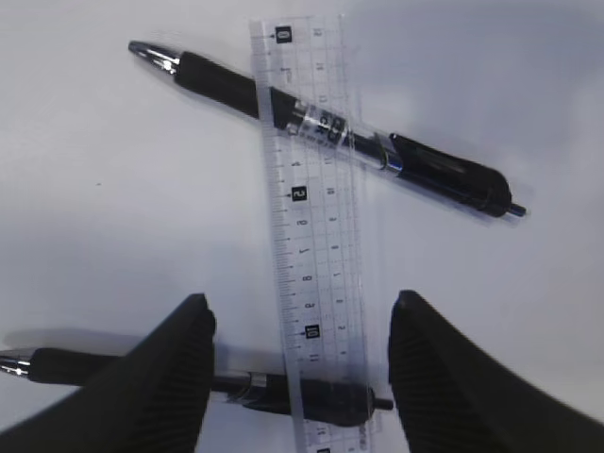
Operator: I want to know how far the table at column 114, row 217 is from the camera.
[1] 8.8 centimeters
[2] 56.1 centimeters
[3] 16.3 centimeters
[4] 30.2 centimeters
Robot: [3]
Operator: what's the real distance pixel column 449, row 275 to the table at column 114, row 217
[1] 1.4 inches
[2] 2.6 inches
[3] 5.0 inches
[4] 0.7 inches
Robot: [3]
